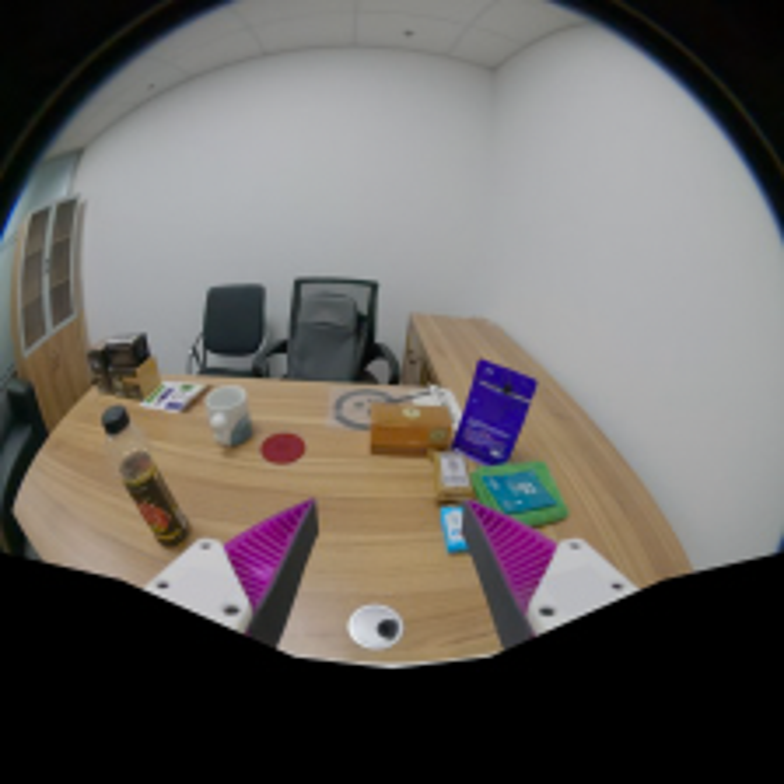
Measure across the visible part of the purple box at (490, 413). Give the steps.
Physical size: about 11.7 cm
Edges: (466, 405), (523, 424)
Size in pixels = sqrt((523 - 466)^2 + (424 - 405)^2) = 60 px
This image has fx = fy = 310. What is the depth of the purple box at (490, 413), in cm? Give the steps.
Distance from the camera = focal length * physical size / size in pixels = 310 * 11.7 / 60 = 60.5 cm
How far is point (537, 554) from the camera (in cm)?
9.0
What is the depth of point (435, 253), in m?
1.701
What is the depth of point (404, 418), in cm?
56.9
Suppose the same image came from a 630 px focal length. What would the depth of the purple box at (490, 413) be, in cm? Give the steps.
Distance from the camera = focal length * physical size / size in pixels = 630 * 11.7 / 60 = 122.8 cm
